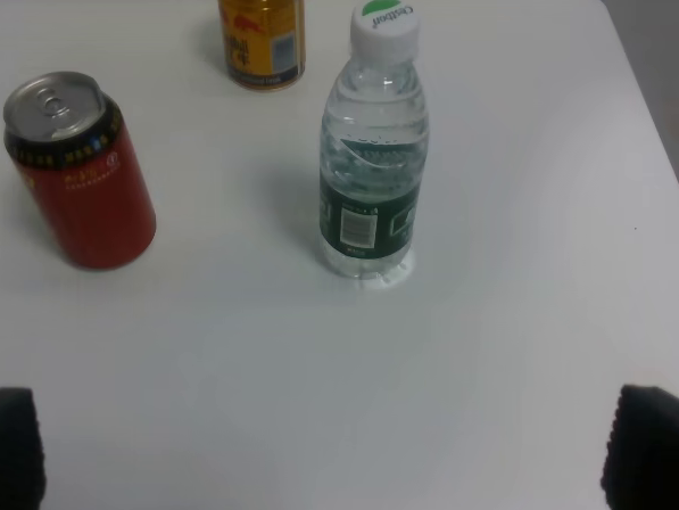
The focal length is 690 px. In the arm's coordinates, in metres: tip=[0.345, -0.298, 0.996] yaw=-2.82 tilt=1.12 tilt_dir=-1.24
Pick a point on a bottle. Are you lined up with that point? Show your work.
Bottle: pixel (372, 158)
Where the gripper would land if lowered vertically: below the image
Gap right in the image: about 0.032 m
Gap up in the image: about 0.218 m
Image right, in the arm's axes = (cos(yaw), sin(yaw)) = (cos(-2.82), sin(-2.82)) = (-0.949, -0.316)
Image up, in the arm's axes = (-sin(yaw), cos(yaw)) = (0.316, -0.949)
Move = gap right * image right + gap up * image up = 0.032 * (-0.949, -0.316) + 0.218 * (0.316, -0.949) = (0.039, -0.217) m
Goal = tip + move = (0.345, -0.298) + (0.039, -0.217) = (0.384, -0.515) m
Distance to move = sqrt(0.039^2 + (-0.217)^2) = 0.220 m
Lined up (within 0.02 m)? 0.220 >= 0.02, so no
